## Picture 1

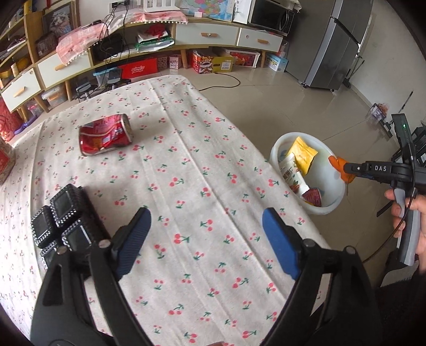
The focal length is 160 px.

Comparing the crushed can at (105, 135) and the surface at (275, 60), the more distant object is the surface at (275, 60).
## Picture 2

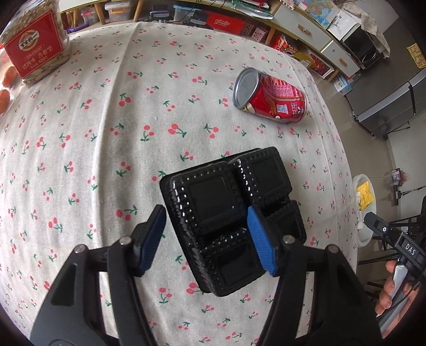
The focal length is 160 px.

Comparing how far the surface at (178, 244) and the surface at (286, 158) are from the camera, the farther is the surface at (286, 158).
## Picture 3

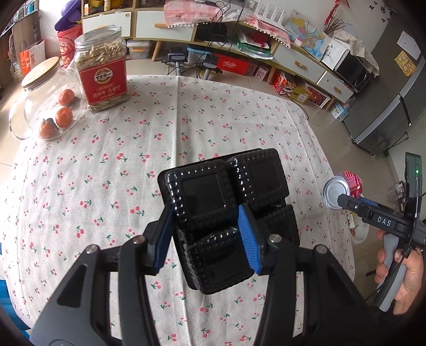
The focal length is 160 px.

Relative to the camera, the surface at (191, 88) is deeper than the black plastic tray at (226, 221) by 9.1 inches.
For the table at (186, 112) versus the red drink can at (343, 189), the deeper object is the table.
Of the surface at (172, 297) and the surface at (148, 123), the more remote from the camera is the surface at (148, 123).
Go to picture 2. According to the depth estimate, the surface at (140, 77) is 6.2 inches from the camera.
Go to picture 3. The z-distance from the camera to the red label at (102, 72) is 7.6 inches.
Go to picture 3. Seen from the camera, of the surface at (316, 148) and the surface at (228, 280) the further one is the surface at (316, 148).
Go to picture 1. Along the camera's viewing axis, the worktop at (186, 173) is 8.8 inches out.
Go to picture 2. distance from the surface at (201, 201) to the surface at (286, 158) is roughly 5.1 inches
